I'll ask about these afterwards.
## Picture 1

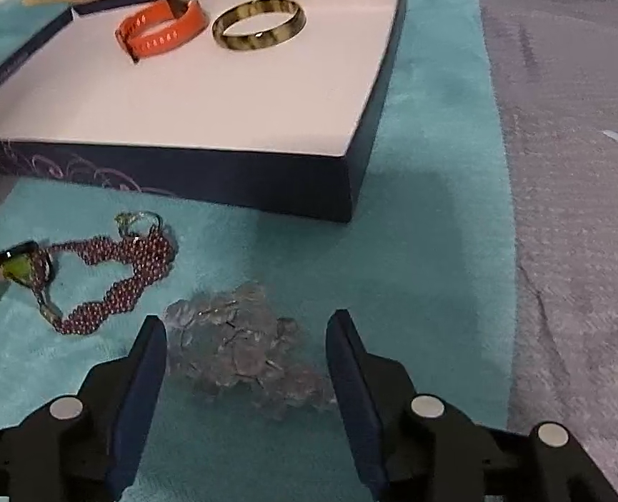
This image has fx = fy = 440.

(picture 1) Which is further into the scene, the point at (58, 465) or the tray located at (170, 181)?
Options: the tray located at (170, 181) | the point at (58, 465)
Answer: the tray located at (170, 181)
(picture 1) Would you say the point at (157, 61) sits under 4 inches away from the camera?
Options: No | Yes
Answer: No
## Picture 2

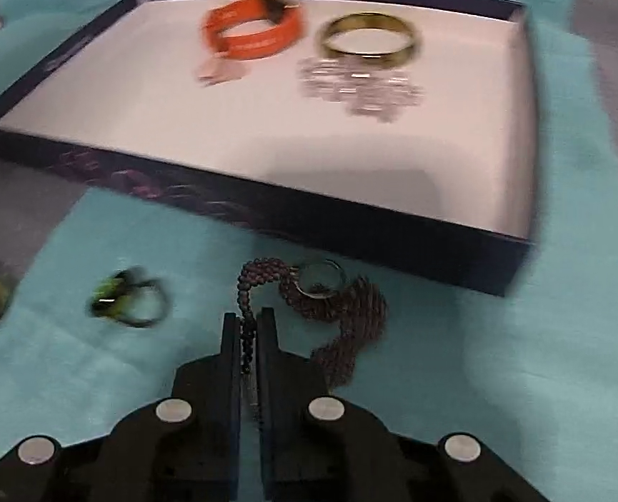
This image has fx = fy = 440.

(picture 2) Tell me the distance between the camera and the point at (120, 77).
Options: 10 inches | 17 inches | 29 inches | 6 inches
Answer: 10 inches
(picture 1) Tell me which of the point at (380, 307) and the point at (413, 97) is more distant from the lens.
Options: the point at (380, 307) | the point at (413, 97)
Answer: the point at (413, 97)
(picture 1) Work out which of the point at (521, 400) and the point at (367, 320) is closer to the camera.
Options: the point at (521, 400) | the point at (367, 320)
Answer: the point at (521, 400)
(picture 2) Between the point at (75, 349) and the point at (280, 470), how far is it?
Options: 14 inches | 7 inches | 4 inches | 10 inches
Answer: 4 inches
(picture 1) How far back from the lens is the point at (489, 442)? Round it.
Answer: 3 inches
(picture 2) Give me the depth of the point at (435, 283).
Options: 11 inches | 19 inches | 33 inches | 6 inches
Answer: 6 inches
